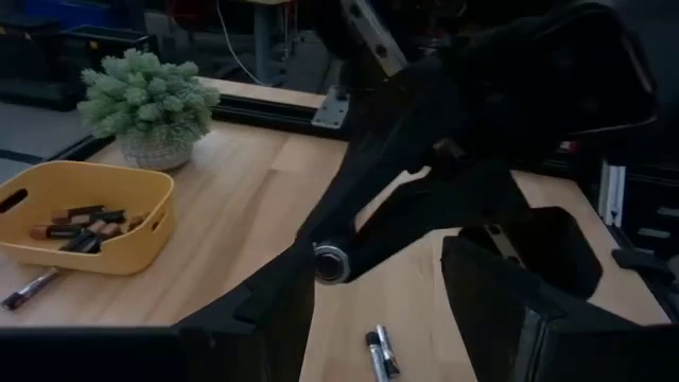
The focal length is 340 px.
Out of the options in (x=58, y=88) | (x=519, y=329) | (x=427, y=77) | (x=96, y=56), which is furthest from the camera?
(x=58, y=88)

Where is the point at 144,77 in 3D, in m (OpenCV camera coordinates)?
(-0.231, -0.136, 0.401)

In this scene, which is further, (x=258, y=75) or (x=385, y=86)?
(x=258, y=75)

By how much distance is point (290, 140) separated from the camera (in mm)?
567

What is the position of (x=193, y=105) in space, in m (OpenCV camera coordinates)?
(-0.181, -0.108, 0.419)

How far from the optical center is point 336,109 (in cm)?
61.9

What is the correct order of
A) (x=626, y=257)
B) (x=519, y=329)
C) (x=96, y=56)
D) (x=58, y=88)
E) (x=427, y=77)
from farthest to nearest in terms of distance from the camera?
(x=58, y=88)
(x=96, y=56)
(x=626, y=257)
(x=427, y=77)
(x=519, y=329)

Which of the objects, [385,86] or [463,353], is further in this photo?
[463,353]

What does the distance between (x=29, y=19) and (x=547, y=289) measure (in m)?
2.995

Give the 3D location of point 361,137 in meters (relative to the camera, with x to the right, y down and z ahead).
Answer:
(0.009, -0.026, 0.155)

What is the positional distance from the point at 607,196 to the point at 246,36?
108.43 inches

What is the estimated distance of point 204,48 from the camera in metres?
3.144

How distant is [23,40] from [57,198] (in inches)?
97.66

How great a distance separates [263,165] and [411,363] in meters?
0.331

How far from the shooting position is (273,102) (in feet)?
2.091

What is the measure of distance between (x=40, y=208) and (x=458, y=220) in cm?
42.3

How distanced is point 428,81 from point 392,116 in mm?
20

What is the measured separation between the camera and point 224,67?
291.9cm

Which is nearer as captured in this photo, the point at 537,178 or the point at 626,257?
the point at 626,257

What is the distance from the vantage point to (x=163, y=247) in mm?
360

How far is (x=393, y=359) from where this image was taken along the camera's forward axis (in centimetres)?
28.1

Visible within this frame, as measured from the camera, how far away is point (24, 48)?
81.43 inches

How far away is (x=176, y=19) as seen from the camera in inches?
119.08
